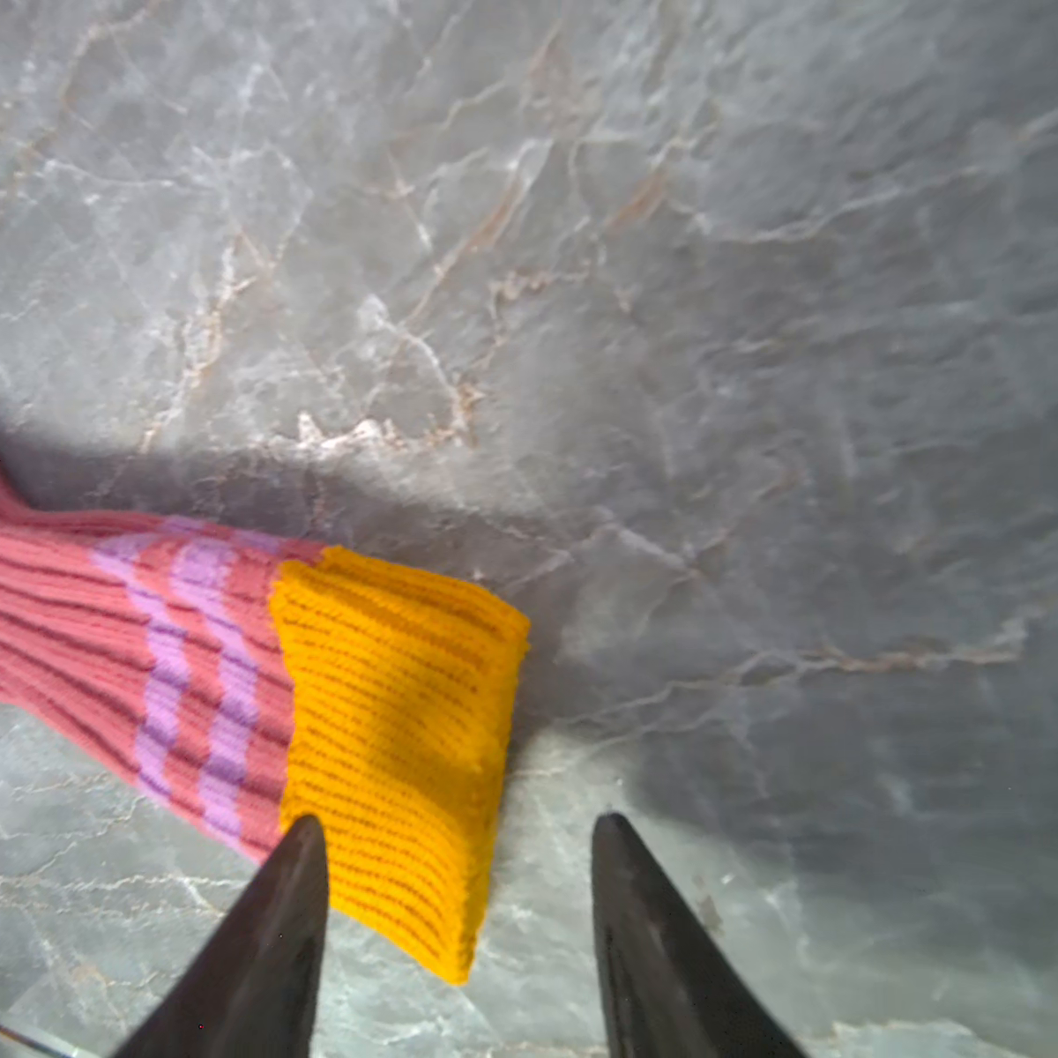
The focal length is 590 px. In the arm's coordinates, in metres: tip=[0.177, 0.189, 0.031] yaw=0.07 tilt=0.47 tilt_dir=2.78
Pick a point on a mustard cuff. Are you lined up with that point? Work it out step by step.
Mustard cuff: pixel (391, 713)
Where the gripper would land: (482, 807)
Offset right in the image ≈ -0.017 m
Offset up in the image ≈ 0.014 m
Image right, in the arm's axes = (cos(yaw), sin(yaw)) = (cos(0.07), sin(0.07)) = (0.998, 0.070)
Image up, in the arm's axes = (-sin(yaw), cos(yaw)) = (-0.070, 0.998)
Move = offset right × image right + offset up × image up = -0.017 × (0.998, 0.070) + 0.014 × (-0.070, 0.998) = (-0.018, 0.013) m
Goal = tip + move = (0.177, 0.189) + (-0.018, 0.013) = (0.159, 0.202) m
Distance to move = √((-0.018)² + 0.013²) = 0.022 m
Lined up (within 0.02 m)? 0.022 ≥ 0.02, so no
